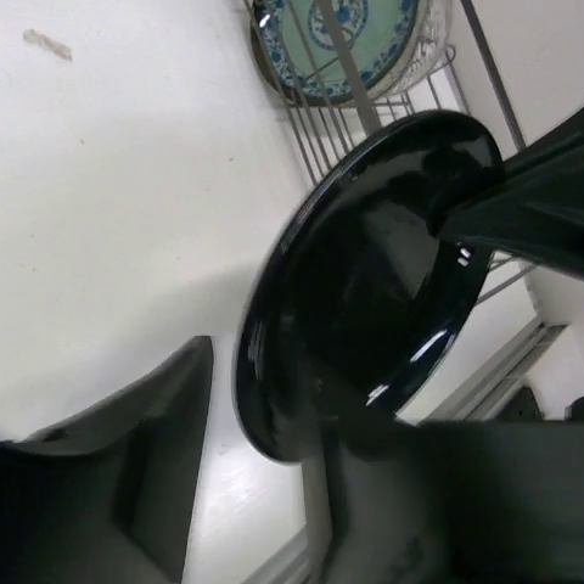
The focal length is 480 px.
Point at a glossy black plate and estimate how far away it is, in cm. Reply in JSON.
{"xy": [360, 303], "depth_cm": 20.4}
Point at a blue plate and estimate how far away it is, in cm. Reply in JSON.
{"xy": [380, 27], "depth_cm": 38.3}
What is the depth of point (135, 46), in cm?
36.0
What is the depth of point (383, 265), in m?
0.206
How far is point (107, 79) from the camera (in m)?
0.339
